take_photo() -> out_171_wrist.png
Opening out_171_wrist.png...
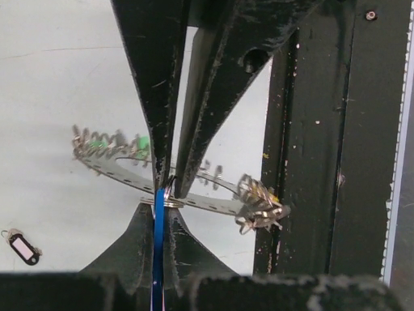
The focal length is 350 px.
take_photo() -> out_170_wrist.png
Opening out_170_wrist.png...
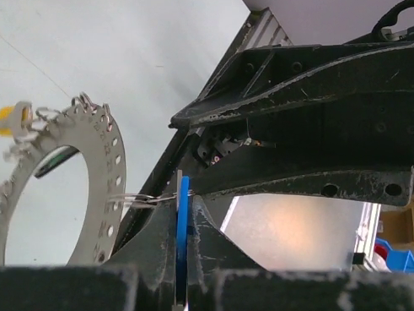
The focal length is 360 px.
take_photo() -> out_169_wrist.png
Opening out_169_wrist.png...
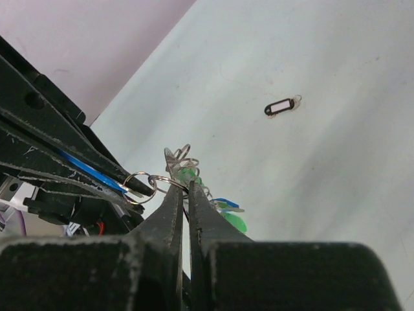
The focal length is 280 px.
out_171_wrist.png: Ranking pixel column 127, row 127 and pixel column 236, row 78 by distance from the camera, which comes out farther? Pixel column 127, row 127.
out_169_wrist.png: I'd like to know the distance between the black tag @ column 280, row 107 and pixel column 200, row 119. Estimated: 6.0in.
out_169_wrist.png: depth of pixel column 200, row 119 About 21.1in.
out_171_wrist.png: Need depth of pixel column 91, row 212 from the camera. It's roughly 16.9in from the lens.
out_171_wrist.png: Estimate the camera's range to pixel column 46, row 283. The depth is 1.3in.
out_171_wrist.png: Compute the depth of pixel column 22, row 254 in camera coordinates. Its depth is about 16.7in.
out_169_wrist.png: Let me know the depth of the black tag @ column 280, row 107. Depth: 18.2in.
